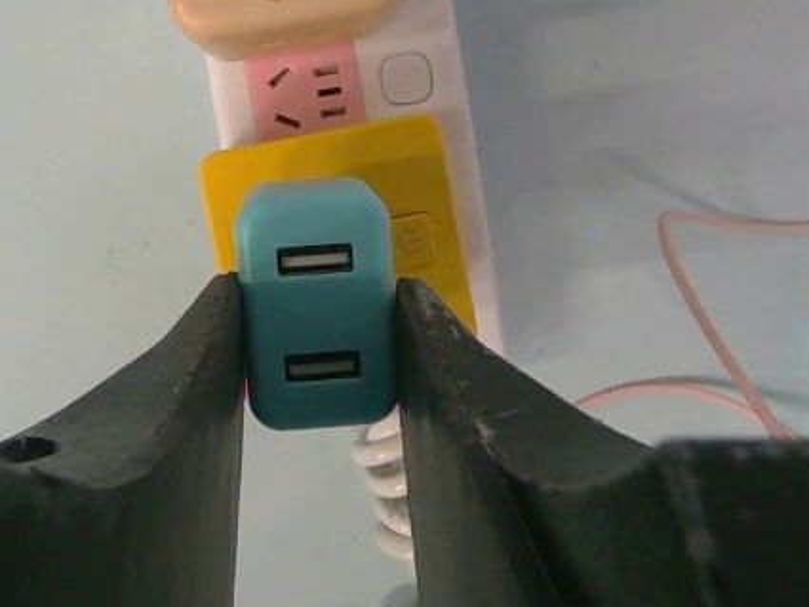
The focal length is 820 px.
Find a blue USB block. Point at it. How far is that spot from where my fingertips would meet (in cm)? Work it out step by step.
Where the fingertips would meet: at (323, 294), depth ≈ 14.9 cm
Blue USB block: at (311, 225), depth ≈ 13.7 cm
Ahead = object depth - fingertip depth = 13.7 - 14.9 = -1.2 cm
Right of the fingertips ≈ -0.2 cm
Down from the fingertips ≈ -1.3 cm
Straight-line distance = √(ahead² + right² + down²) = √((-1.2)² + (-0.2)² + (-1.3)²) = 1.8 cm
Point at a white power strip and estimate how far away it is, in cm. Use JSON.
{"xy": [412, 71], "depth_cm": 25.3}
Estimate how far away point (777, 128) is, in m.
0.290
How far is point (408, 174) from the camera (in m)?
0.196
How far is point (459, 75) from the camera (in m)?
0.255
